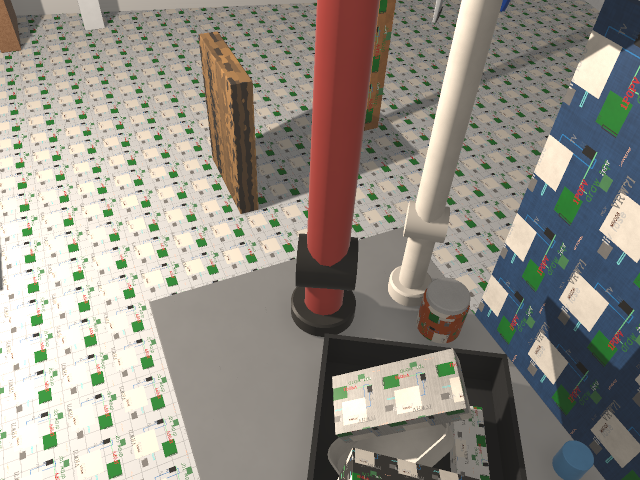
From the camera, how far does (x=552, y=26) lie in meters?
3.755

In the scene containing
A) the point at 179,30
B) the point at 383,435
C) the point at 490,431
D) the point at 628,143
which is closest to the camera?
the point at 383,435

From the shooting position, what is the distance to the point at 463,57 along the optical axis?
2.310 feet

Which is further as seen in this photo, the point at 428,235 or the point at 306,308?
the point at 306,308

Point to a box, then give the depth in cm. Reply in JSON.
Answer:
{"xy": [400, 397], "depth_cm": 76.7}

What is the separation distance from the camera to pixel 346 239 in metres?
0.853

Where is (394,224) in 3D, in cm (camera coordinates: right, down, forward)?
(31.2, -6.5, 225.9)

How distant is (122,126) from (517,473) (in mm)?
2450

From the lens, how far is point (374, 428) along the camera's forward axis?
0.763 meters

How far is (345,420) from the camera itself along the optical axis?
0.781 metres

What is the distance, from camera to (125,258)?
205.6cm

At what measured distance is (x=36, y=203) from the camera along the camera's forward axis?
2.248 m

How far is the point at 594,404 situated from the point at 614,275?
361mm

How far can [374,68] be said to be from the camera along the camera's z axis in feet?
8.197

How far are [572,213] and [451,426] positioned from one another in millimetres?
624

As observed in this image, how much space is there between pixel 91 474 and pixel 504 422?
1.183 meters

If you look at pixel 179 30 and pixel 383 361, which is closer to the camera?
pixel 383 361

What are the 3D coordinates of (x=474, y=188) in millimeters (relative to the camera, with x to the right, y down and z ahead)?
(702, -234, 2453)
